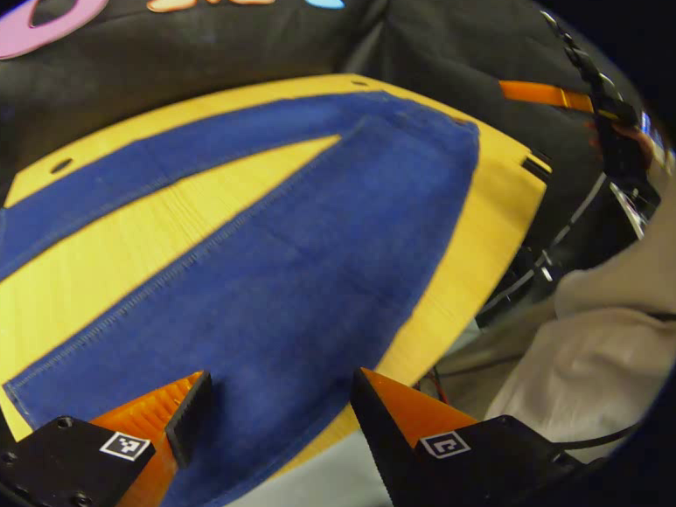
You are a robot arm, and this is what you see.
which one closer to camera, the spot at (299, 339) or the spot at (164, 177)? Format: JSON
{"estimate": "spot at (299, 339)"}

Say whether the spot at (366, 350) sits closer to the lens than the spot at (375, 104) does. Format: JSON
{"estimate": true}

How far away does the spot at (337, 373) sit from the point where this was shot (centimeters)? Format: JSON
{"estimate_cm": 16.9}

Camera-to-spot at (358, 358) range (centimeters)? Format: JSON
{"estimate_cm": 17.9}

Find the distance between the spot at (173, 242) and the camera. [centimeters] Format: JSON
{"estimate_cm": 22.7}

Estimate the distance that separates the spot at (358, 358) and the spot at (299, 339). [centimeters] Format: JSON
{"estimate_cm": 4.3}

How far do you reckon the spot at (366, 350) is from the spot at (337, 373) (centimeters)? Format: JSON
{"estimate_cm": 2.9}

